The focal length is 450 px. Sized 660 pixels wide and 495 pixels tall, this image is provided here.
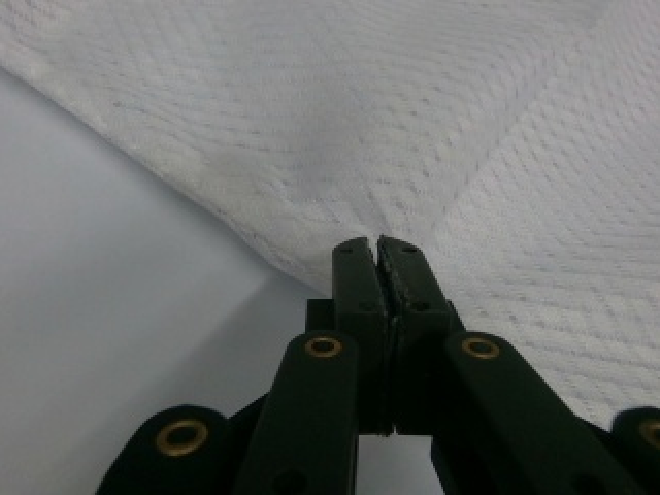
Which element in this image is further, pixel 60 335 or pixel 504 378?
pixel 60 335

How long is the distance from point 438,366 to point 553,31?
0.164m

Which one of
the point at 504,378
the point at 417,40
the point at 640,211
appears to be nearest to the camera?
the point at 504,378

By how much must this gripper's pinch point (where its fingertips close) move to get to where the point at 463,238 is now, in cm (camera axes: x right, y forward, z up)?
(2.5, 0.8, 1.0)

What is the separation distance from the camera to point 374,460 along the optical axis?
0.355 feet

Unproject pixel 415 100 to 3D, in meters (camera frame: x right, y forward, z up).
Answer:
(0.027, 0.143, 0.047)

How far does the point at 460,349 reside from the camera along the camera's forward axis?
0.233ft

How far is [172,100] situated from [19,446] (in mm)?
103

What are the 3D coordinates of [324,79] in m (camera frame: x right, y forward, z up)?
(-0.002, 0.149, 0.056)

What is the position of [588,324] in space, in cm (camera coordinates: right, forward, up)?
(6.1, 10.5, -1.8)

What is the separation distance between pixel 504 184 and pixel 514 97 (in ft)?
0.137

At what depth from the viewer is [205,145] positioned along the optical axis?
5.19 inches

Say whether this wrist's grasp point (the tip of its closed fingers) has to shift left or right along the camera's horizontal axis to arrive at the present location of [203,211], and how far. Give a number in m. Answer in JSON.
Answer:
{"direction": "left", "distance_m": 0.045}

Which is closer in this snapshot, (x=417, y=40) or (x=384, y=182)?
(x=384, y=182)

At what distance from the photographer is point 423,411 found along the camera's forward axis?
0.077 m

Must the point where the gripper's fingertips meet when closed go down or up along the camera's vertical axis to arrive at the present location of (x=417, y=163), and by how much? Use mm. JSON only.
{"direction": "up", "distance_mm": 31}

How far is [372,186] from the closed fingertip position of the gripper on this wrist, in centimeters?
2.5

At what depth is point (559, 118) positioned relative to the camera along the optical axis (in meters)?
0.155

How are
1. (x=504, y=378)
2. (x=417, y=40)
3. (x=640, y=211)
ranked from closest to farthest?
(x=504, y=378)
(x=640, y=211)
(x=417, y=40)

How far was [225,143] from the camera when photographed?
0.438 ft

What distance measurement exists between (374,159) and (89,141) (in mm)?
90

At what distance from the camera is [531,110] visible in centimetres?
15.6

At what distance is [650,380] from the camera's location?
0.321ft

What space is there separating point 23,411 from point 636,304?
152mm

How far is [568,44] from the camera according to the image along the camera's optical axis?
17.4 cm

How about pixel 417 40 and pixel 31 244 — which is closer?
pixel 31 244
